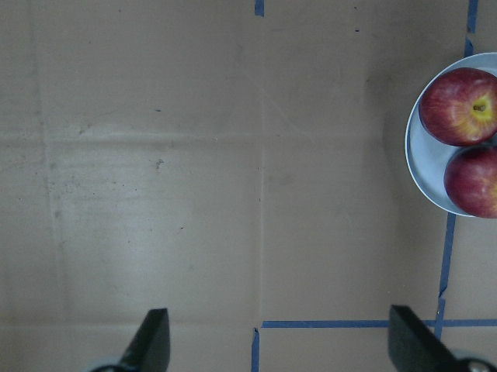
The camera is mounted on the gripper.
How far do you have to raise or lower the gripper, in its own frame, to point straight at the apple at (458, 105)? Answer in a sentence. To bring the jaws onto the apple at (458, 105) vertically in the wrist view, the gripper should travel 11.7 cm up.
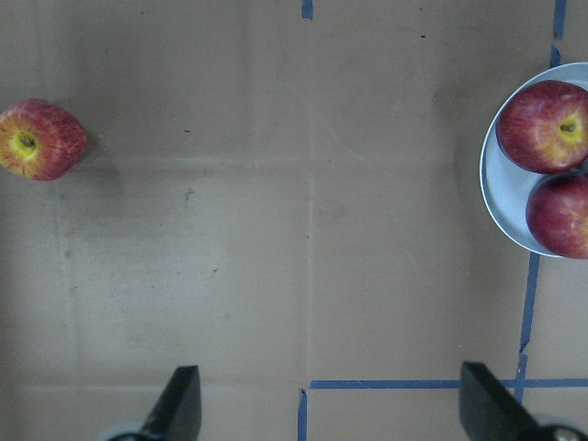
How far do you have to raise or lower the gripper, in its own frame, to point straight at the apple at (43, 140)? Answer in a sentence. To bring the jaws onto the apple at (43, 140) vertically in the wrist view, the gripper should travel 10.5 cm up.
